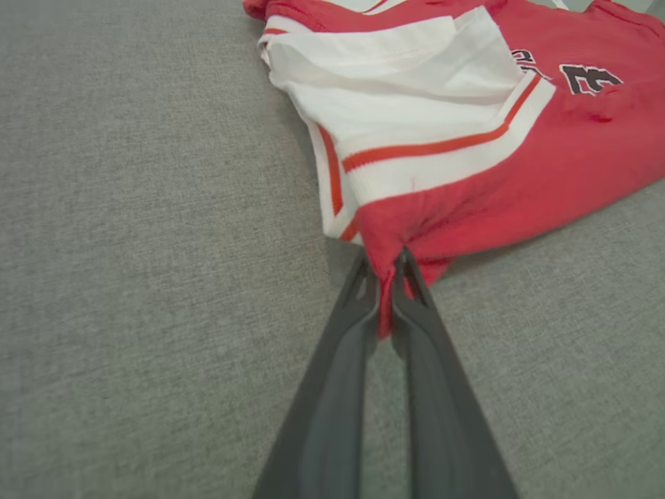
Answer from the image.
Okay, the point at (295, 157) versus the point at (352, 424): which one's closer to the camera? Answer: point at (352, 424)
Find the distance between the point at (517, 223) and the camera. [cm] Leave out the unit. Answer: 14.1
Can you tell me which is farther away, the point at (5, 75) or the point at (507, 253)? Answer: point at (5, 75)
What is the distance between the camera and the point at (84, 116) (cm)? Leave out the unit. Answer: 16.9
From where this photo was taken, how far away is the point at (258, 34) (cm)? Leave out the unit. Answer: 22.0
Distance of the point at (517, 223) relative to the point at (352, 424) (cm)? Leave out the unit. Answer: 12.0
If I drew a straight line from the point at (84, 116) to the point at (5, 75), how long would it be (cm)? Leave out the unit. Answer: 6.0
